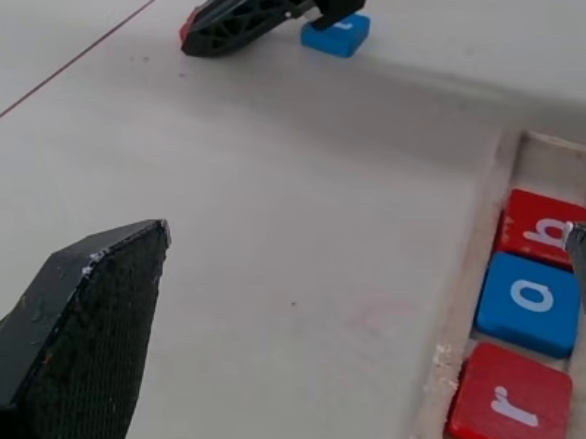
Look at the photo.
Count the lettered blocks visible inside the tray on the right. Three blocks
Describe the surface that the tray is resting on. A plain whitish flat surface
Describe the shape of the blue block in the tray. It is roughly square with rounded corners.
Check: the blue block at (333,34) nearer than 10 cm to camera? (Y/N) N
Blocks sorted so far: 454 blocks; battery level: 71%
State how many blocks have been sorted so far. 454 blocks
